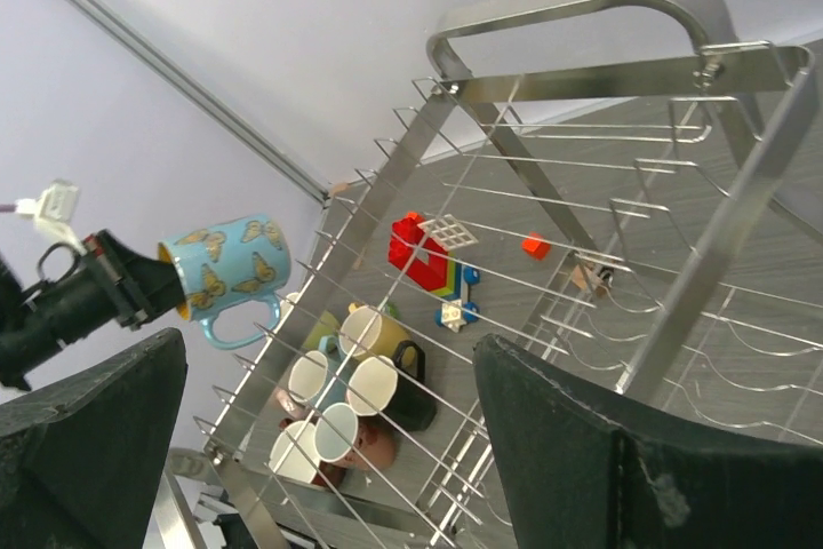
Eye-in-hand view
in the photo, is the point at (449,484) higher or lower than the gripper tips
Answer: In the photo, the point at (449,484) appears lower than the gripper tips.
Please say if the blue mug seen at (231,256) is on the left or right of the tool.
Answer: Left, that's it.
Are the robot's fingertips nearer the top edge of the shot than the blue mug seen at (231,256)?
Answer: No.
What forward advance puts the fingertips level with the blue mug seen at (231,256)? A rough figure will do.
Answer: About 24 cm.
